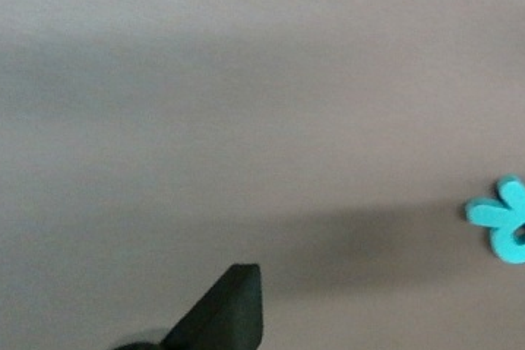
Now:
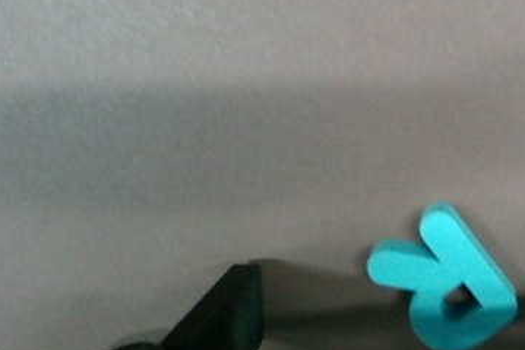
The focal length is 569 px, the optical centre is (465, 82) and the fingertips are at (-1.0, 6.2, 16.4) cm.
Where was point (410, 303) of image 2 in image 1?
[493, 234]
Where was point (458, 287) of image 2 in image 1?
[522, 225]
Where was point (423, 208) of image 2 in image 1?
[498, 178]
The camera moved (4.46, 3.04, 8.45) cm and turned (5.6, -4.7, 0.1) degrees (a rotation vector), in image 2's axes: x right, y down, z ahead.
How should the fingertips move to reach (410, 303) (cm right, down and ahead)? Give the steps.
In image 1: (493, 234)
Lens distortion: small
Corrected for the turn = (493, 234) rotated by (-5.6, 4.7, -0.1) degrees = (542, 297)
Disparity in x = 542 − 410 = 132 px
Pixels from centre = 542 − 465 = 77 px
Depth = (focal length × move right − pixels from centre × move ahead) / disparity = (569 × 4.46 − 77 × 8.45) / 132 = (2537.74 − 650.65) / 132 = 1887.09 / 132 = 14.3 cm
Right of the camera = (x − centre x) × depth / focal length = (410 − 465) × 14.3 / 569 = -1.4 cm
Down from the camera = (y − centre y) × depth / focal length = (303 − 82) × 14.3 / 569 = 5.6 cm
From the fingertips = (right, down, depth) − fingertips = (-1.4, 5.6, 14.3) − (-1.0, 6.2, 16.4) = (-0.4, -0.6, -2.1) cm
Between the fingers? yes
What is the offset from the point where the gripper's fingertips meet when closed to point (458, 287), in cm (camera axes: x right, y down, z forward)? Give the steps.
In image 1: (522, 225)
Lens distortion: small
Corrected for the turn = (522, 225) rotated by (-5.6, 4.7, -0.1) degrees = (572, 288)
Disparity in x = 572 − 458 = 114 px
Pixels from centre = 572 − 465 = 107 px
Depth = (focal length × move right − pixels from centre × move ahead) / disparity = (569 × 4.46 − 107 × 8.45) / 114 = (2537.74 − 904.15) / 114 = 1633.59 / 114 = 14.3 cm
Right of the camera = (x − centre x) × depth / focal length = (458 − 465) × 14.3 / 569 = -0.2 cm
Down from the camera = (y − centre y) × depth / focal length = (287 − 82) × 14.3 / 569 = 5.2 cm
From the fingertips = (right, down, depth) − fingertips = (-0.2, 5.2, 14.3) − (-1.0, 6.2, 16.4) = (0.8, -1.0, -2.1) cm
Between the fingers? maybe
